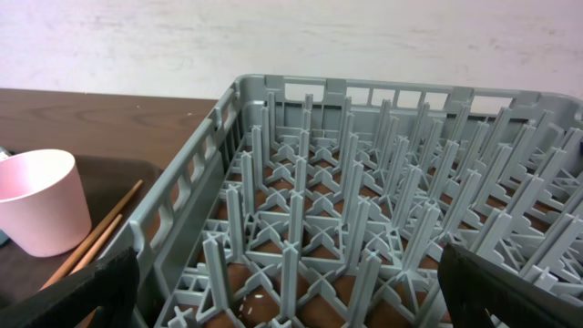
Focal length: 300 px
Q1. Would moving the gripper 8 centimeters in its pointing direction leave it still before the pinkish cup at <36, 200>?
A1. yes

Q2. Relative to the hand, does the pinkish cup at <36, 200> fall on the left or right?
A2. Left, no doubt.

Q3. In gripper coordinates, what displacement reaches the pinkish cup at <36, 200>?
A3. Go 20.8 centimeters left, 5.7 centimeters down and 13.2 centimeters forward.

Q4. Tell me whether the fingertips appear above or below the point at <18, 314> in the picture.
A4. In the picture, the fingertips are above the point at <18, 314>.

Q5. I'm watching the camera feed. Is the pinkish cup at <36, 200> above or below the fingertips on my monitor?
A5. The pinkish cup at <36, 200> appears above the fingertips in the 2D image.

